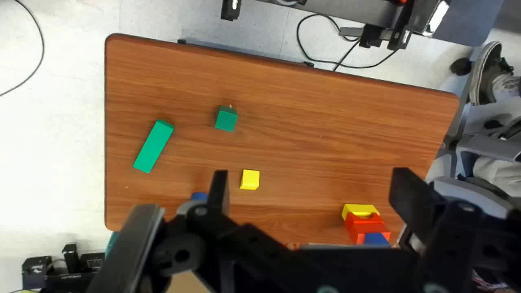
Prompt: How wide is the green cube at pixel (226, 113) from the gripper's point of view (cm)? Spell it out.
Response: Three centimetres.

